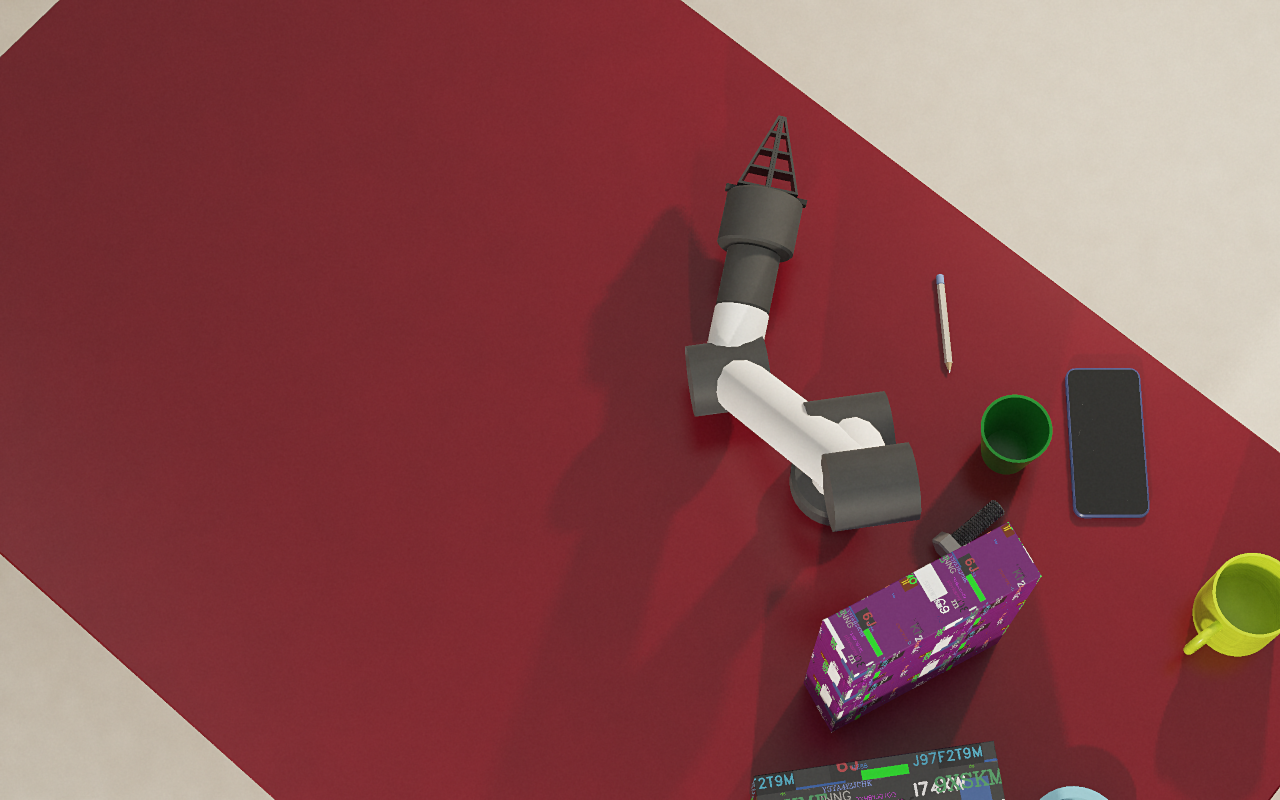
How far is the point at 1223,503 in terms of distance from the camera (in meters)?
2.34

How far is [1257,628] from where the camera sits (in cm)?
229.8

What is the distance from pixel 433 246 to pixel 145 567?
453mm

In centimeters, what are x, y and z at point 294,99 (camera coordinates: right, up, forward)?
(-37.8, 32.9, 249.6)

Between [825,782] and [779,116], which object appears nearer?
[825,782]

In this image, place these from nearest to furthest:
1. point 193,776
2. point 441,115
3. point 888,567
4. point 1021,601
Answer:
1. point 1021,601
2. point 888,567
3. point 441,115
4. point 193,776

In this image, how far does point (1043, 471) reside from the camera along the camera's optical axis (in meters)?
2.36

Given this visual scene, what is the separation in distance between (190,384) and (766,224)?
2.055 feet

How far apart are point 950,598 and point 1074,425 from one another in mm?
408

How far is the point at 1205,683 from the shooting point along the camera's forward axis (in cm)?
228.5

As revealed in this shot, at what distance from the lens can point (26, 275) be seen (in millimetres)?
2433

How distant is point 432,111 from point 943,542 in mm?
728

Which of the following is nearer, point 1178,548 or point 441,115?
point 1178,548

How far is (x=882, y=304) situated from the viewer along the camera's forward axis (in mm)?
2415

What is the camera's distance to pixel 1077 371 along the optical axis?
2.38 meters

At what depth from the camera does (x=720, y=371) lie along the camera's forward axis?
7.501 ft

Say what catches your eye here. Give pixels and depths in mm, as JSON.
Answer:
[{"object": "mug", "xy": [1238, 606], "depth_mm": 2305}, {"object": "phone", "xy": [1106, 443], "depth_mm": 2356}]

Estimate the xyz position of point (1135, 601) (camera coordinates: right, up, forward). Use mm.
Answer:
(502, -204, 2312)
